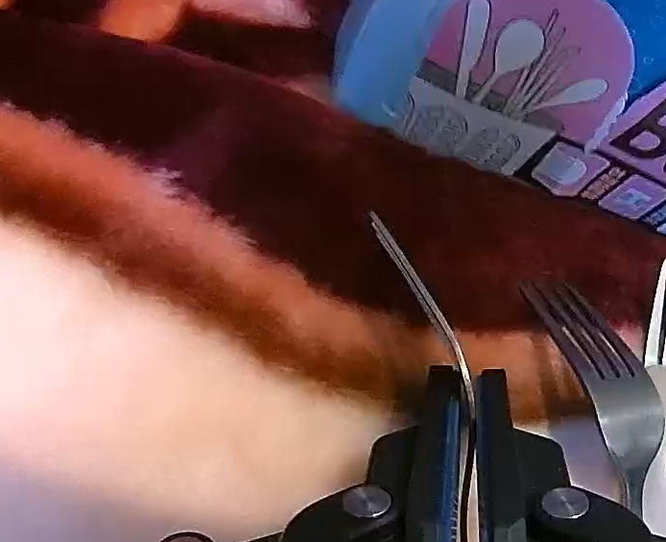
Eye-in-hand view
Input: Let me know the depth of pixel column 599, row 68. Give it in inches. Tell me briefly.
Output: Seen from the camera, pixel column 599, row 68 lies at a depth of 5.0 inches.
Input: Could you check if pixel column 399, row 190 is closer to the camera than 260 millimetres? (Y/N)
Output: Y.
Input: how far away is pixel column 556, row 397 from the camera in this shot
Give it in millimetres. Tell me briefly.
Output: Pixel column 556, row 397 sits 140 millimetres from the camera.
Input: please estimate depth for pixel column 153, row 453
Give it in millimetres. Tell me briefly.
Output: From the lens, pixel column 153, row 453 is about 108 millimetres away.
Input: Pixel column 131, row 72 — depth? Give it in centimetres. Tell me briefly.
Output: In camera coordinates, pixel column 131, row 72 has a depth of 14.1 centimetres.
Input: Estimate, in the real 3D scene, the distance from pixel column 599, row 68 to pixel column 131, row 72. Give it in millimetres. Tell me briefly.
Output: Pixel column 599, row 68 and pixel column 131, row 72 sit about 118 millimetres from each other.
